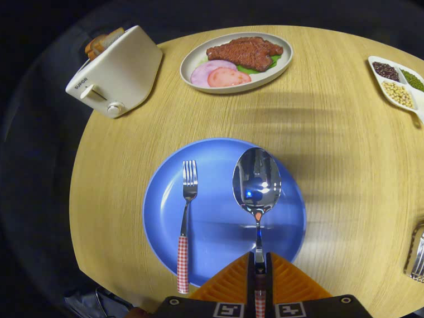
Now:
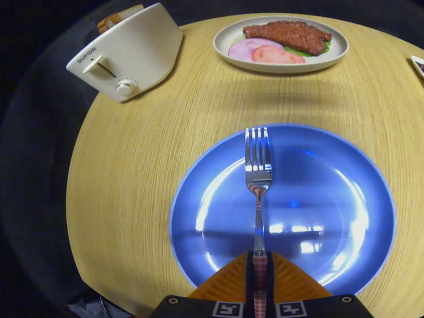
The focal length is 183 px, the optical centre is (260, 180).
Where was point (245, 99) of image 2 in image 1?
[200, 117]
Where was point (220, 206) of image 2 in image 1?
[177, 197]
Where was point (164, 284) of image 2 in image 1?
[142, 261]
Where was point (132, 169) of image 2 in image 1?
[122, 172]
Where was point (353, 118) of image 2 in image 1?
[284, 126]
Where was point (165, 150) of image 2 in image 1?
[145, 158]
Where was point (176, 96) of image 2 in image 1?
[153, 114]
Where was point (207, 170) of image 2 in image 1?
[167, 173]
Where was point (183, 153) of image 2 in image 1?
[156, 160]
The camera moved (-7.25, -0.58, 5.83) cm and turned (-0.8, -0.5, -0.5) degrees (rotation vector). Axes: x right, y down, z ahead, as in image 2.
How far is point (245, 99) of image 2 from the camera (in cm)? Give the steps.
Same point in image 1: (200, 117)
Lens distortion: too large to triangulate
Estimated depth ≈ 20.0 cm
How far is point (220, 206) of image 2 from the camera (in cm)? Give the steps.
Same point in image 1: (177, 197)
Lens distortion: too large to triangulate
Estimated depth ≈ 17.3 cm
